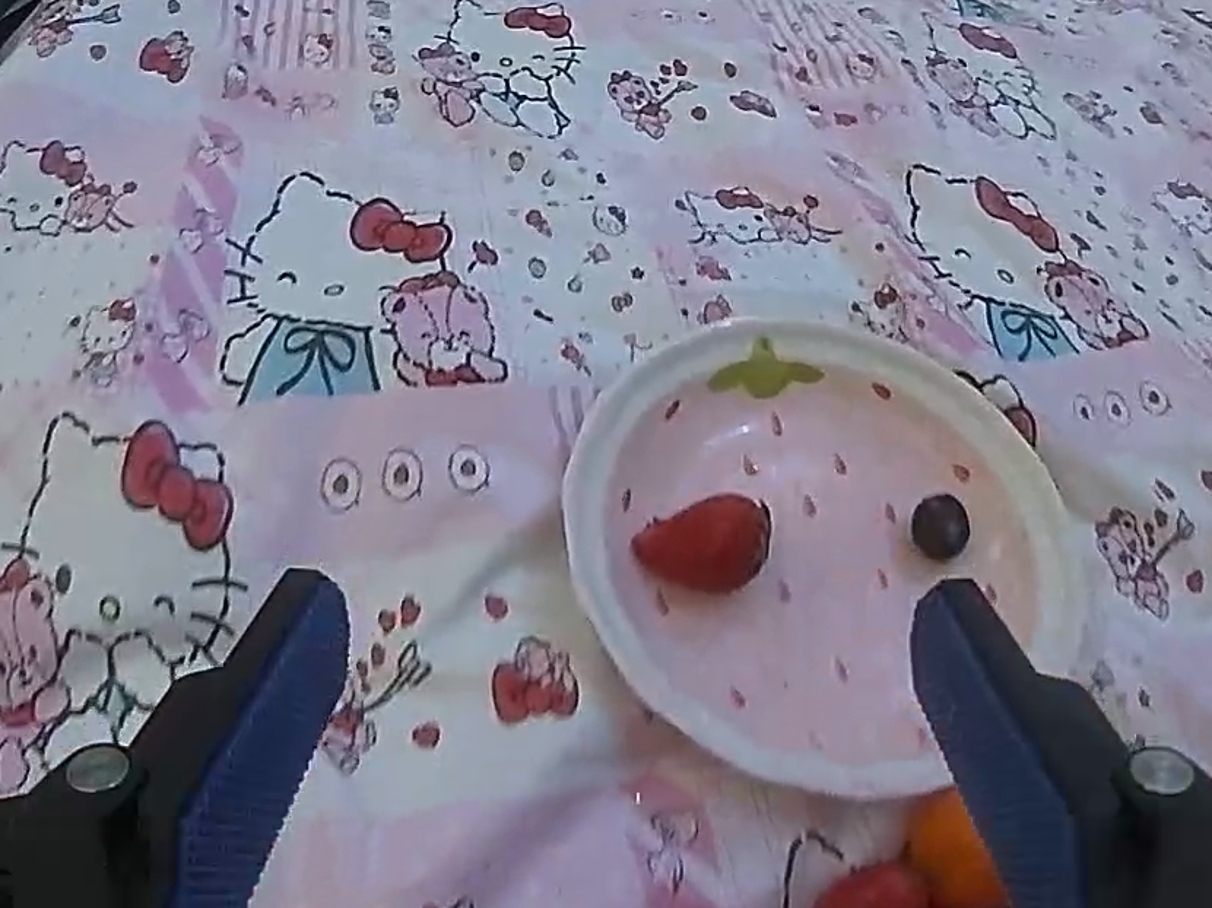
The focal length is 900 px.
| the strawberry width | 0.043 m |
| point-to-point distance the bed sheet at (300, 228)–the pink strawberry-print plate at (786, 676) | 0.271 m |
